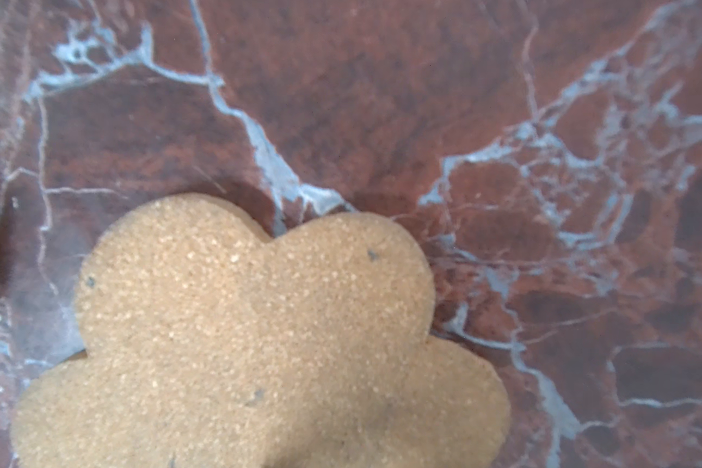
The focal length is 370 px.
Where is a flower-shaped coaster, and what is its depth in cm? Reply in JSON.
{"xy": [258, 374], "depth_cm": 8.9}
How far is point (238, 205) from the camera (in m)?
0.09
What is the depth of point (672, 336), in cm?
8.6
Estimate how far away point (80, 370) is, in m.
0.09
